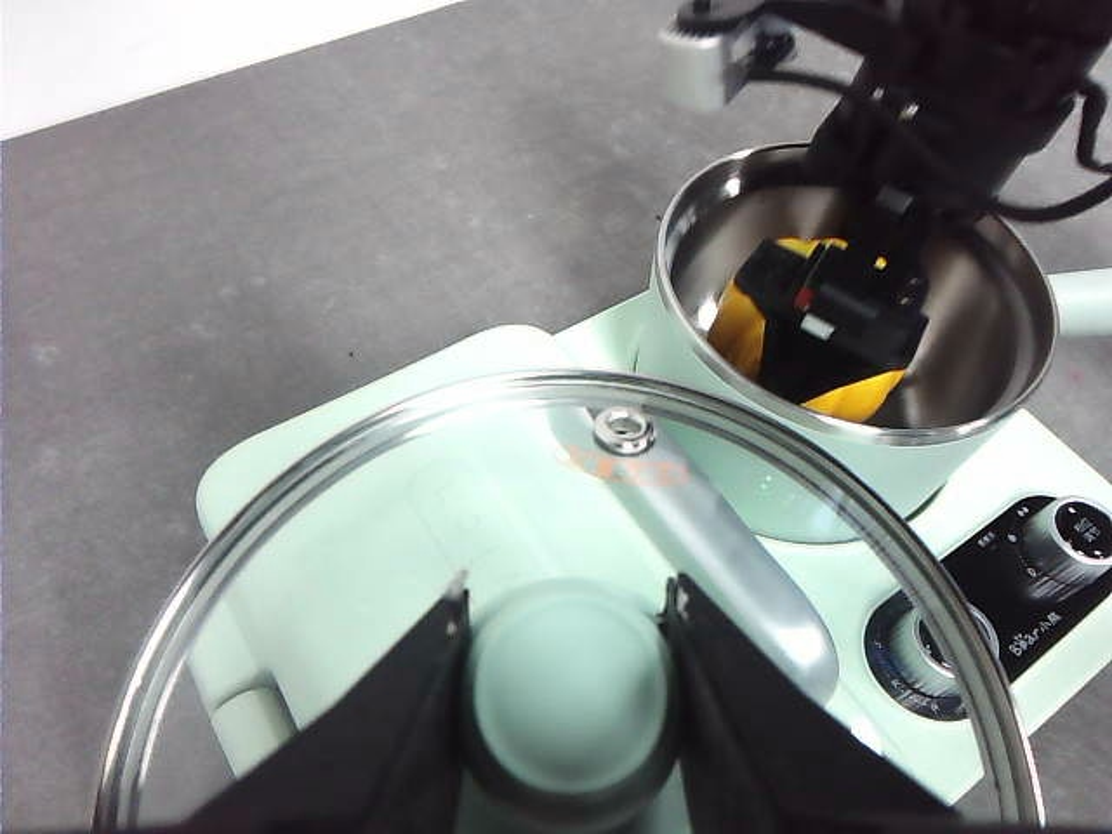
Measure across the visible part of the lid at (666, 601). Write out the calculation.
True size ≈ 15.4 cm
Edges: (171, 600), (964, 603)
Size in the image = √((964 − 171)² + (603 − 600)²) = 793 px
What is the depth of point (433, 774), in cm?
9.6
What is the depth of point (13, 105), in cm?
51.9
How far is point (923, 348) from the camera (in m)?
0.38
